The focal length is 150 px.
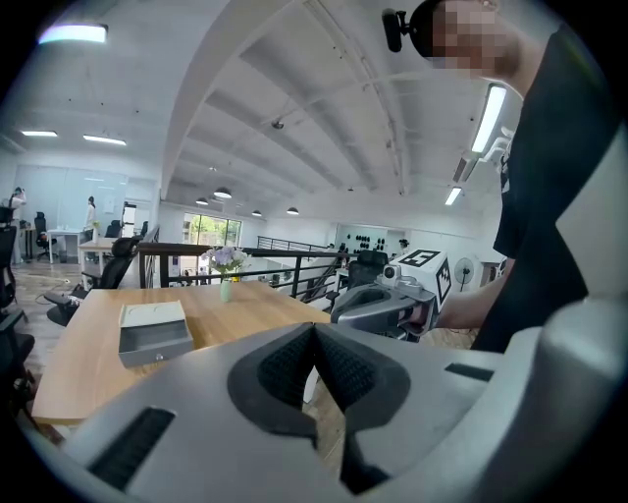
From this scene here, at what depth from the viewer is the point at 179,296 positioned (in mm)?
657

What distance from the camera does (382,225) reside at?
5143 mm

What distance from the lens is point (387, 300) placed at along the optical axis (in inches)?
6.73

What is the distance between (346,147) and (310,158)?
1188 millimetres

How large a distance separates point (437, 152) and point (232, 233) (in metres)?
7.569

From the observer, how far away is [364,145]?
3.032 meters

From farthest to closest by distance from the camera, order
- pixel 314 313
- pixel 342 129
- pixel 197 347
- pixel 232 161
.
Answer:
pixel 232 161, pixel 342 129, pixel 314 313, pixel 197 347

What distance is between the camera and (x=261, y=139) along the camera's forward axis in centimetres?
314.3

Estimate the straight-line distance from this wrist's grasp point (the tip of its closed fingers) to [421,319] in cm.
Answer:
15.2

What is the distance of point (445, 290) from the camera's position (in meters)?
0.173

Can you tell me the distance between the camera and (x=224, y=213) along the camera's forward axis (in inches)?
232.48

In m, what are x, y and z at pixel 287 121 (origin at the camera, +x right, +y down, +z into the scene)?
(-0.536, -2.745, 2.499)

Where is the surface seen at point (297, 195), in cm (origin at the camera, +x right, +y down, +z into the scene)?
(-71.5, -254.7, 646.9)

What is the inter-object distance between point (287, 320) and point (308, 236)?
5697 mm

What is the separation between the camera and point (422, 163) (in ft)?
9.668

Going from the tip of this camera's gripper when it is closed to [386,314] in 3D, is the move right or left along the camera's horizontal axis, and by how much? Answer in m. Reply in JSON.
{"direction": "right", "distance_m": 0.073}

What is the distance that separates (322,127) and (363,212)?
11.730 feet

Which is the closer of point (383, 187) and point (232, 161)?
point (232, 161)

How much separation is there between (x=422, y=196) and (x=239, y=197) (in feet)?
24.359

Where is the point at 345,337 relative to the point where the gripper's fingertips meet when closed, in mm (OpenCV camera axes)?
(13, 1, -23)

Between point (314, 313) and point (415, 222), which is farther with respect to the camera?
point (415, 222)

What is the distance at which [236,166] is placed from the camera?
14.097 ft

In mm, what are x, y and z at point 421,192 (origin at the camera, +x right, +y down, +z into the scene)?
(3811, -2126, 4372)

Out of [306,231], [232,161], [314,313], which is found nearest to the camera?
[314,313]

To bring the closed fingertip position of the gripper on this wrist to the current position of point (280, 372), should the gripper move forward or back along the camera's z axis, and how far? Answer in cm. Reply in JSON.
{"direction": "back", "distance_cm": 4.3}

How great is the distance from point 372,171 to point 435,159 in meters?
1.874

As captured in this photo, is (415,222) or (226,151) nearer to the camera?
(226,151)
